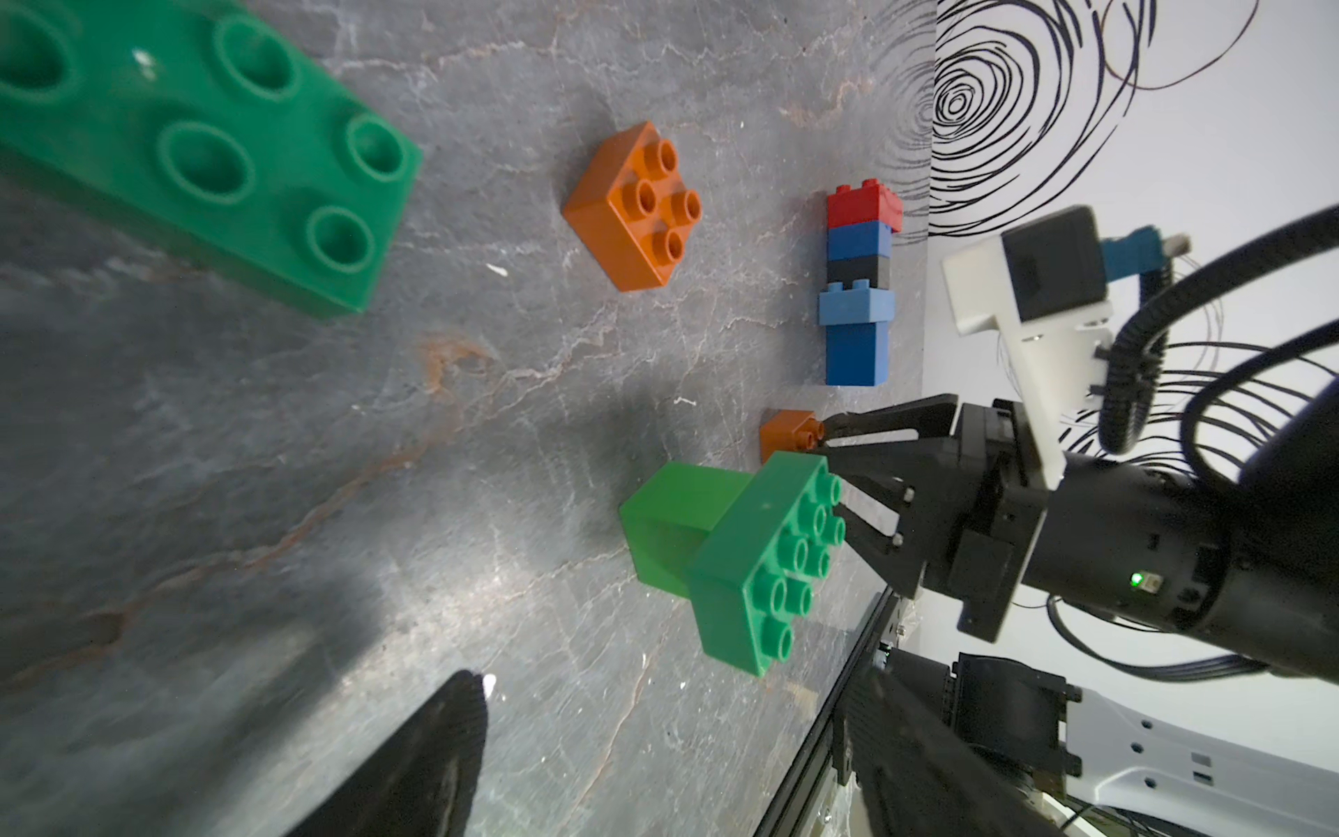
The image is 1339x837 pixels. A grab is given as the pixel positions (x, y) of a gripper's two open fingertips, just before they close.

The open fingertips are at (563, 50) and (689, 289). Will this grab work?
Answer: Yes

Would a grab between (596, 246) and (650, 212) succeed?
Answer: No

